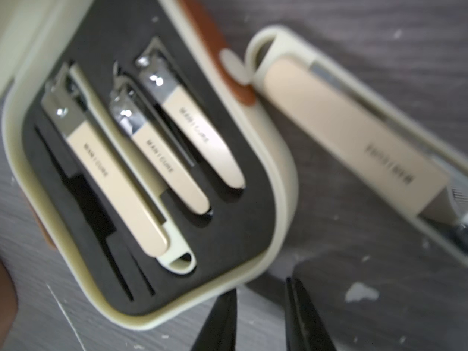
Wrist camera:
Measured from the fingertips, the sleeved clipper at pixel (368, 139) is 6.5 cm away.
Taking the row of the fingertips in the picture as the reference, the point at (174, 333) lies below it.
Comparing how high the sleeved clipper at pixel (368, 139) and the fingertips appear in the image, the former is higher.
